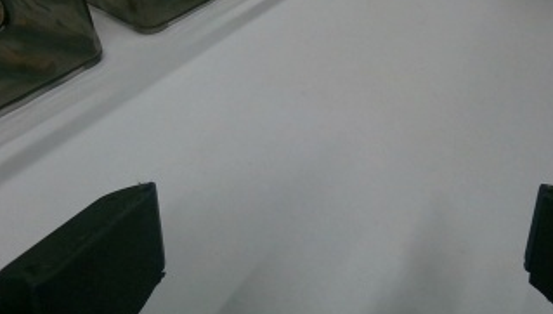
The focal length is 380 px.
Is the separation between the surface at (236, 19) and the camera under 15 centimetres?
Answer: No
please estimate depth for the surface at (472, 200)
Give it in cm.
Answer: 14.8
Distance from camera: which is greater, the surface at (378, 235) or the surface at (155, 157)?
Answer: surface at (155, 157)
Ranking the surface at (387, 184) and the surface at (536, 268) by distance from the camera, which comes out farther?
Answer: surface at (387, 184)
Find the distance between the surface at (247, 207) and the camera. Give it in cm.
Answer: 14.4
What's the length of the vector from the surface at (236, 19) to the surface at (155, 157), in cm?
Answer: 10.8
